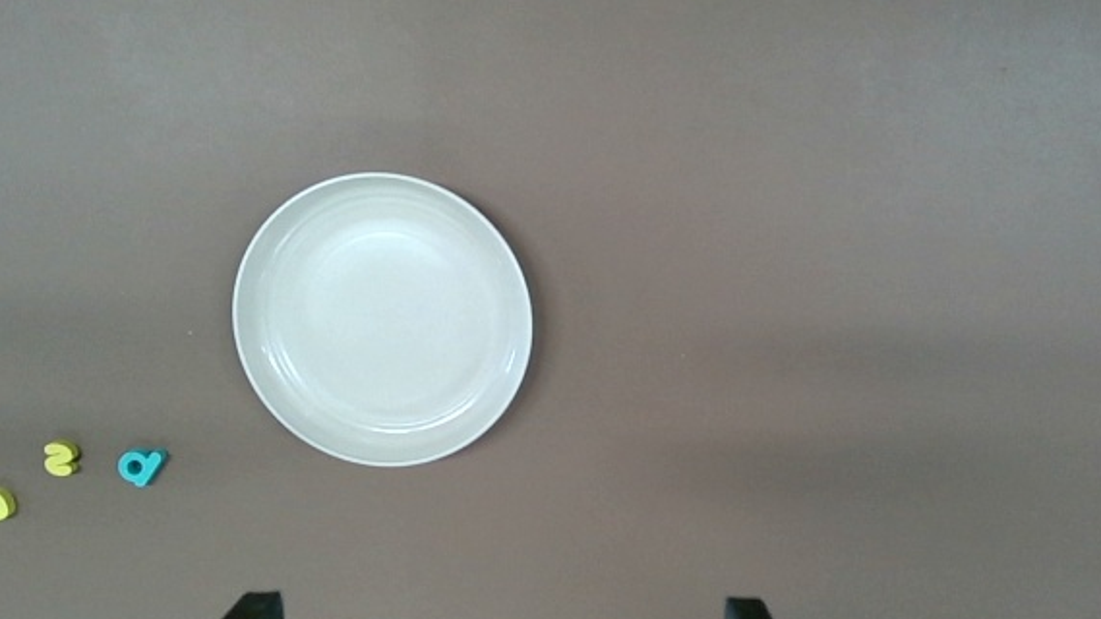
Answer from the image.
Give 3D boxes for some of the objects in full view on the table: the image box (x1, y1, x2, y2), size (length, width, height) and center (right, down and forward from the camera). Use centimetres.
- white plate: [232, 174, 532, 466]; [19.4, 19.3, 2.0]; [-11.2, 0.9, 51.1] cm

